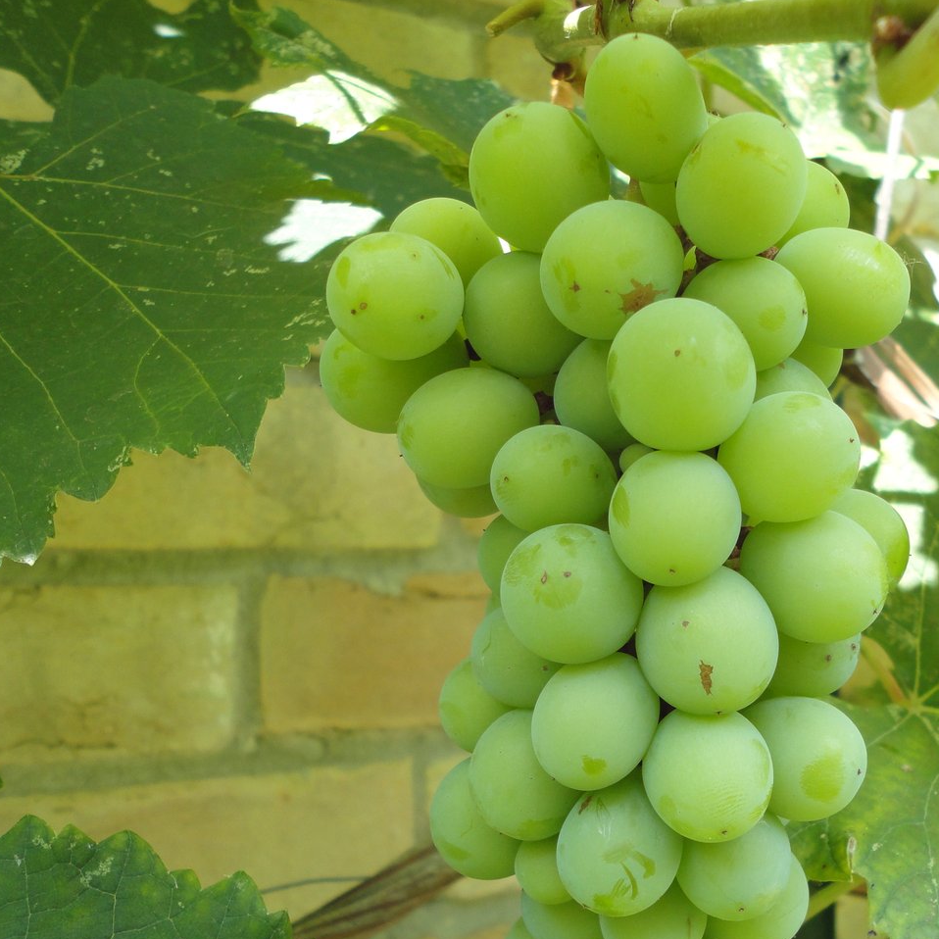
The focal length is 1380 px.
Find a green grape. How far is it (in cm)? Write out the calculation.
Position in the image: (680, 376)
Opposite edges: (661, 301), (701, 450)
Span in pixels = sqrt((701 - 661)^2 + (450 - 301)^2) = 154 px
Actual span ≈ 2.0 cm
Depth = focal length * actual span / span in pixels = 1380 * 2.0 / 154 = 17.9 cm
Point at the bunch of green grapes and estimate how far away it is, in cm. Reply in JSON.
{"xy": [635, 521], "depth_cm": 17.7}
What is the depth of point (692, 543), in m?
0.177
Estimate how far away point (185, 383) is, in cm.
23.5
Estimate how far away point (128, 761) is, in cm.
35.8
